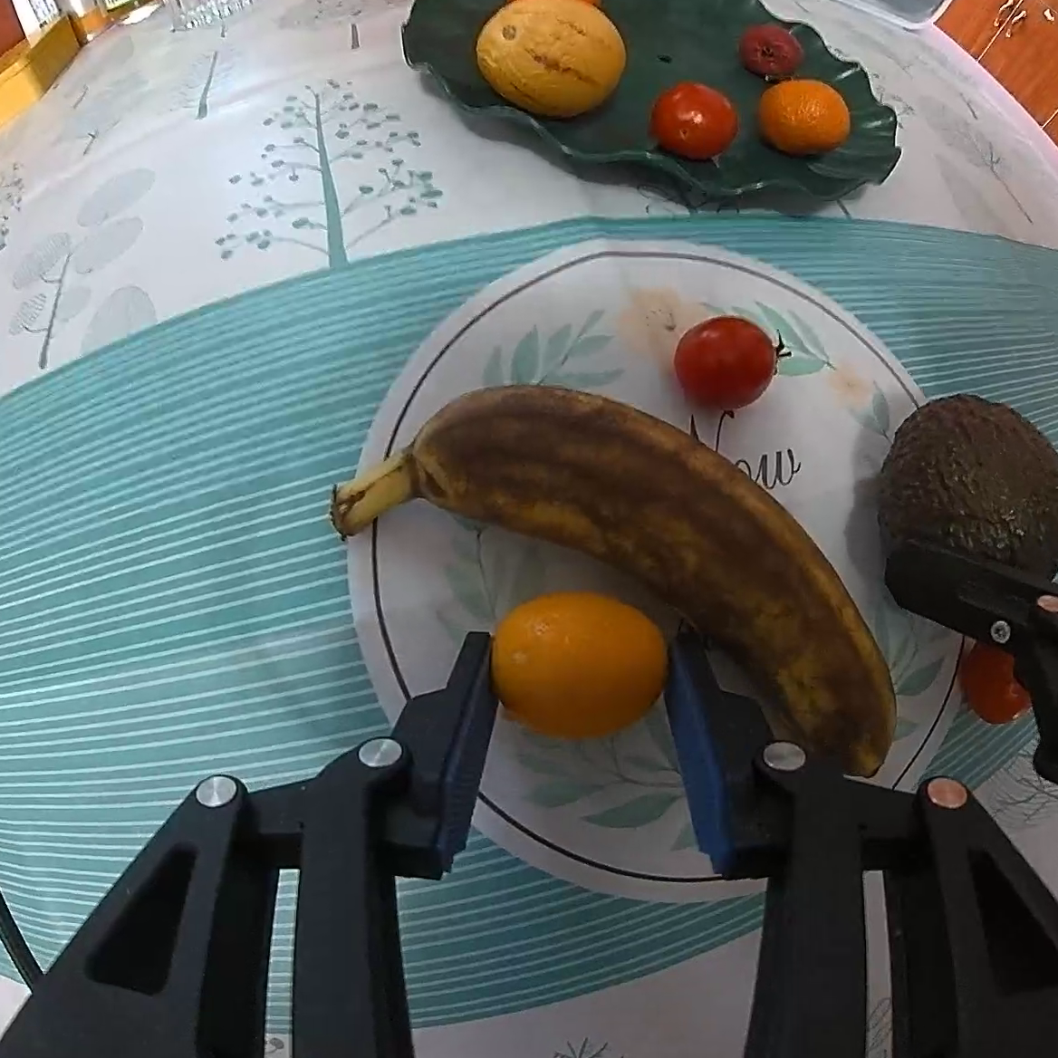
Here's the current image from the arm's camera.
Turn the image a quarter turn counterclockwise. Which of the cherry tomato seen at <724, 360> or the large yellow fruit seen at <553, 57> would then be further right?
The cherry tomato
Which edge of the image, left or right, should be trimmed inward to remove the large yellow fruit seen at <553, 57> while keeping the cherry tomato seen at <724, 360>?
Left
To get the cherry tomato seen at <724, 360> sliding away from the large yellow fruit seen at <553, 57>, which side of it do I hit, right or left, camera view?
Left
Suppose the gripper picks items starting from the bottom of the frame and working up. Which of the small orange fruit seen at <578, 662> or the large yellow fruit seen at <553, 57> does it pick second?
The large yellow fruit
